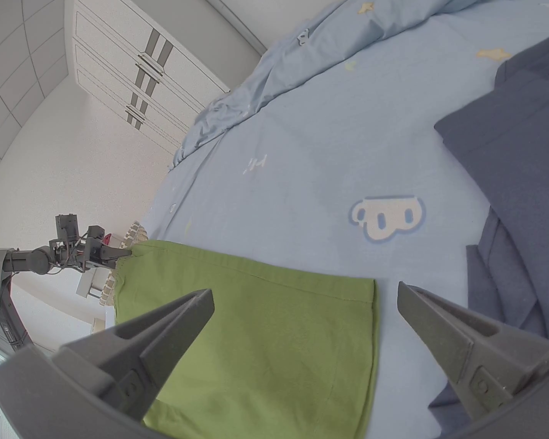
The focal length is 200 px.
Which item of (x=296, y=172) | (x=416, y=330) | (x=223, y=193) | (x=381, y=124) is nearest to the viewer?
(x=416, y=330)

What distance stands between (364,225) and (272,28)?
1.611 m

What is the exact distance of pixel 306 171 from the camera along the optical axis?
8.14 inches

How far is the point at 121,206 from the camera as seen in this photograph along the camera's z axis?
8.889 feet

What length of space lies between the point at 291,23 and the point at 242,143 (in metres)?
1.274

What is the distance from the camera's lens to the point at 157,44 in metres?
0.871

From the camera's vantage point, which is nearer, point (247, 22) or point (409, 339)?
point (409, 339)

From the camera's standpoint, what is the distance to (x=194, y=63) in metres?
0.965

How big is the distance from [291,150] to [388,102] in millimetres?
131

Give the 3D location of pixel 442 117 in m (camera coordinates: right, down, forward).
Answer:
(0.134, -0.079, 0.111)

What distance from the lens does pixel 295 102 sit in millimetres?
326

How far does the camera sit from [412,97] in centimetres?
14.2

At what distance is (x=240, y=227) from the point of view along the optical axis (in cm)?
24.8

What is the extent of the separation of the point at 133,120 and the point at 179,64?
1.230m

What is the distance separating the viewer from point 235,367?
147 millimetres

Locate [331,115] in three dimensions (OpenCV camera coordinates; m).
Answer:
(0.071, -0.131, 0.224)

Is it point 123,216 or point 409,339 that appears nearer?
point 409,339

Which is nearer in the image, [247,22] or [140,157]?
[247,22]

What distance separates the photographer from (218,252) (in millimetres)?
243

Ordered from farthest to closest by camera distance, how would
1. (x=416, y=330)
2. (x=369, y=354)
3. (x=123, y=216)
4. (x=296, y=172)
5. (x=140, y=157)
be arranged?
(x=123, y=216), (x=140, y=157), (x=296, y=172), (x=369, y=354), (x=416, y=330)

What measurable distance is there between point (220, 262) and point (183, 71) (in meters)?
1.399

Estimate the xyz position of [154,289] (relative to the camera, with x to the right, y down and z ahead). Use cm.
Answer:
(-21.2, 12.5, 32.2)

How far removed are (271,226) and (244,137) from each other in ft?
0.987
